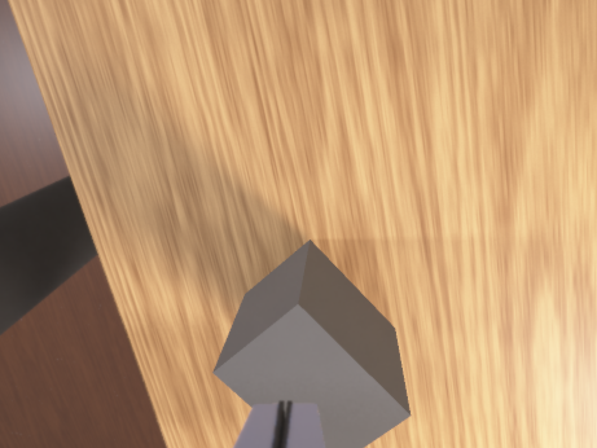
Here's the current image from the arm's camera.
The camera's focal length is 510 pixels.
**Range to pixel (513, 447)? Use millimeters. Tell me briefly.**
The camera is separated from pixel (513, 447) by 302 millimeters.

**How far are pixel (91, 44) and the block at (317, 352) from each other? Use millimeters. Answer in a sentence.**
The estimated distance from the block at (317, 352) to pixel (91, 44) is 178 millimeters.

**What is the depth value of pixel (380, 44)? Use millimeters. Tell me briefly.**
The camera's distance to pixel (380, 44) comes out to 236 millimeters.

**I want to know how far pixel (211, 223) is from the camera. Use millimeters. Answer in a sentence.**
From the viewpoint of this photo, pixel (211, 223) is 272 millimeters away.

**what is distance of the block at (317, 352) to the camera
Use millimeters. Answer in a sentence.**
The camera sees the block at (317, 352) at a depth of 208 millimeters.

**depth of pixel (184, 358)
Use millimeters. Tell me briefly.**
The distance between the lens and pixel (184, 358) is 301 millimeters.

